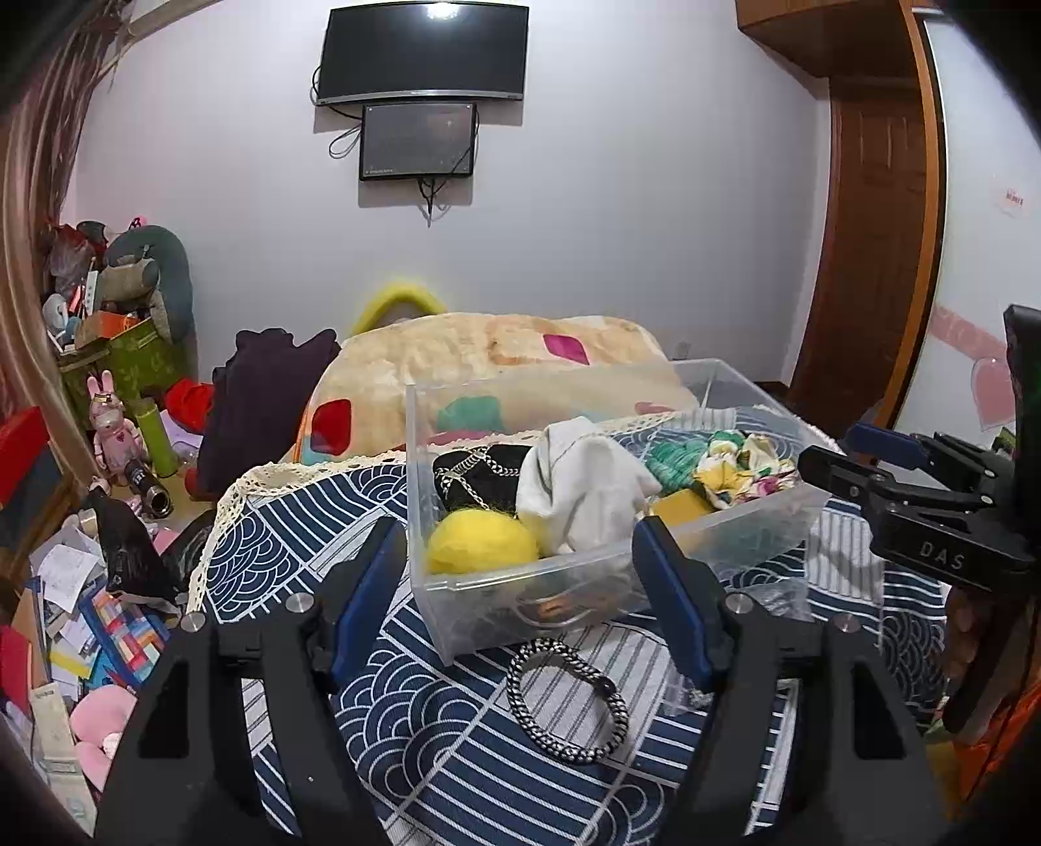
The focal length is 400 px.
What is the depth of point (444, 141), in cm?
108.1
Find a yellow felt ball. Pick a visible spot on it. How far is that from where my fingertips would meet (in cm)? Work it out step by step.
Where the fingertips would meet: at (520, 525), depth ≈ 13.1 cm
Yellow felt ball: at (472, 539), depth ≈ 15.2 cm
Forward = object depth − fingertip depth = 15.2 − 13.1 = 2.1 cm
Right of the fingertips ≈ -1.9 cm
Down from the fingertips ≈ 1.2 cm
Straight-line distance = √(forward² + right² + down²) = √(2.1² + (-1.9)² + 1.2²) = 3.1 cm
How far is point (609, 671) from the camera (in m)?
0.167
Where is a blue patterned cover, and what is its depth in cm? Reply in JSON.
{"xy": [439, 750], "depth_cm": 13.2}
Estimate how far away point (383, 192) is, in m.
1.184
